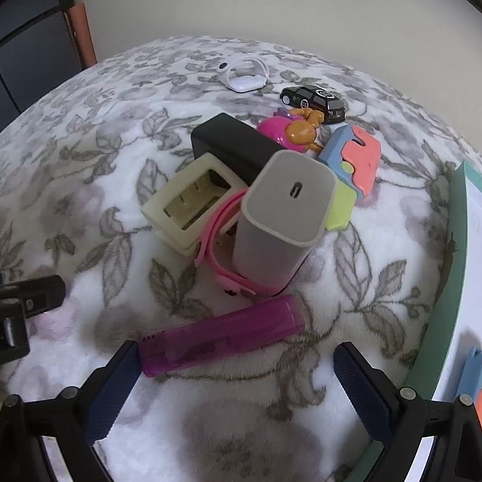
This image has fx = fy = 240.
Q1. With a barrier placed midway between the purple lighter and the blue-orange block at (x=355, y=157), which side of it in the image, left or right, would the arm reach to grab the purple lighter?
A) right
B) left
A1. B)

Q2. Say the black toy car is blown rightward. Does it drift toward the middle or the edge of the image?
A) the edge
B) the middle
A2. A)

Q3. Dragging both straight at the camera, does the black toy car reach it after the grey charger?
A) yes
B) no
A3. A)

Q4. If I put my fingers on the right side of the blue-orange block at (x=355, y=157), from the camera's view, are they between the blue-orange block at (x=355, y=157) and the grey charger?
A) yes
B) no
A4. B)

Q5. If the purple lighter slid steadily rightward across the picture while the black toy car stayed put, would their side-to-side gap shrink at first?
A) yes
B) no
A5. A)

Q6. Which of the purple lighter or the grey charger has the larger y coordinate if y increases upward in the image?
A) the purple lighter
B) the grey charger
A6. B)

